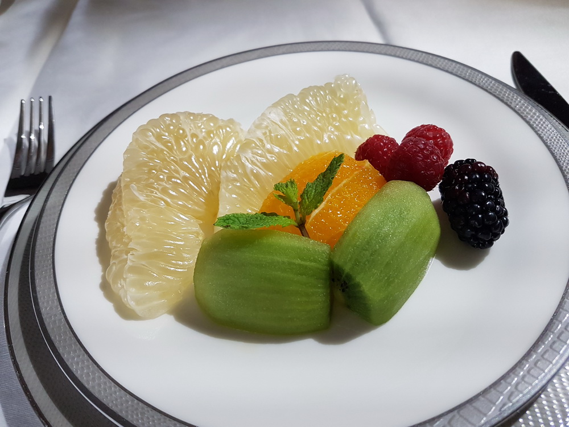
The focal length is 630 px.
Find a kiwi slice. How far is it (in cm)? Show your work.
Location: (386, 251)
Edge pixels: (358, 313), (415, 184)
Apparent size = √((415 - 358)² + (313 - 184)²) = 141 px
True size ≈ 4.7 cm
Depth = focal length × true size / apparent size = 630 × 4.7 / 141 = 21.0 cm
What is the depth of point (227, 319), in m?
0.21
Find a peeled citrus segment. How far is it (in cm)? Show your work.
Location: (167, 206)
Edge pixels: (134, 310), (196, 114)
Apparent size = √((196 - 134)² + (310 - 114)²) = 206 px
True size ≈ 7.6 cm
Depth = focal length × true size / apparent size = 630 × 7.6 / 206 = 23.2 cm
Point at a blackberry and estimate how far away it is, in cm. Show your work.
Location: (474, 202)
Edge pixels: (459, 160), (489, 246)
Apparent size = √((489 - 459)² + (246 - 160)²) = 91 px
True size ≈ 3.2 cm
Depth = focal length × true size / apparent size = 630 × 3.2 / 91 = 22.2 cm
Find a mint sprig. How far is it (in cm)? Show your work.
Location: (289, 200)
Edge pixels: (213, 224), (343, 160)
Apparent size = √((343 - 213)² + (224 - 160)²) = 145 px
True size ≈ 4.9 cm
Depth = focal length × true size / apparent size = 630 × 4.9 / 145 = 21.3 cm
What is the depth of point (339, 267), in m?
0.21
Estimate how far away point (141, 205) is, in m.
0.23
